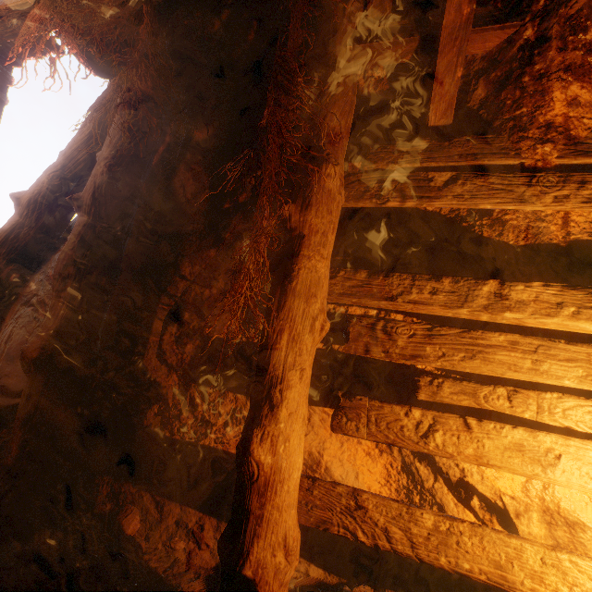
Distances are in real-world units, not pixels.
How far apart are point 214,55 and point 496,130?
242 centimetres

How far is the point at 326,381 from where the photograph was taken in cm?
229

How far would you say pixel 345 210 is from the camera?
2404 millimetres

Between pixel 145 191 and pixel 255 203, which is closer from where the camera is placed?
pixel 255 203

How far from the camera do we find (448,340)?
68.9 inches

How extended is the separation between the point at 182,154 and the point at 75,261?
1385mm

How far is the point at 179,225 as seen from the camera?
2750mm

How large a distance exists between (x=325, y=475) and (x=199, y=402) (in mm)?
1177

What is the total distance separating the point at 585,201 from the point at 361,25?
1.88 metres

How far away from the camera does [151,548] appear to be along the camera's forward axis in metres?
2.29

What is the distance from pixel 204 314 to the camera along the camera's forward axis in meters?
2.61

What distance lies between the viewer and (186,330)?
8.71ft

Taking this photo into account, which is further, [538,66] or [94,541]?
[94,541]

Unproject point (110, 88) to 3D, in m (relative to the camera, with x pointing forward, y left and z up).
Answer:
(2.21, 1.39, 1.55)

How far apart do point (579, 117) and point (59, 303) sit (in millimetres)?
3797

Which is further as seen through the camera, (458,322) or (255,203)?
(255,203)

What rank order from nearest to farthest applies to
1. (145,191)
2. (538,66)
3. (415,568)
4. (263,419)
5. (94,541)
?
(263,419) → (538,66) → (415,568) → (94,541) → (145,191)

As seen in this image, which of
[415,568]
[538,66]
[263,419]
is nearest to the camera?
[263,419]

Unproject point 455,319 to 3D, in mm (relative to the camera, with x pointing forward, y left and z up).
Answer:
(1999, -1078, -159)

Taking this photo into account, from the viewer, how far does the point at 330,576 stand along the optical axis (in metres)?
2.27

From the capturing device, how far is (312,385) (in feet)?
7.47

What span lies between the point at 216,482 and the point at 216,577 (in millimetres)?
607

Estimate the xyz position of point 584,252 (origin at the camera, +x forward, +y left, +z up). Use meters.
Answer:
(1.79, -1.75, 0.26)
